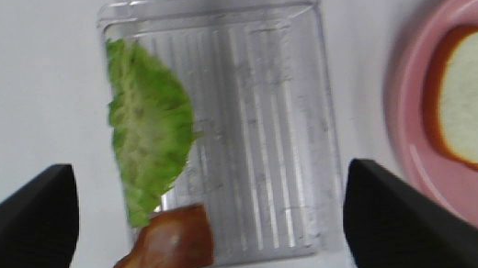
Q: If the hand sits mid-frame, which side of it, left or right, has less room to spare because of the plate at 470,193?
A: Right
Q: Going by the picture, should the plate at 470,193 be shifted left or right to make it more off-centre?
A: Right
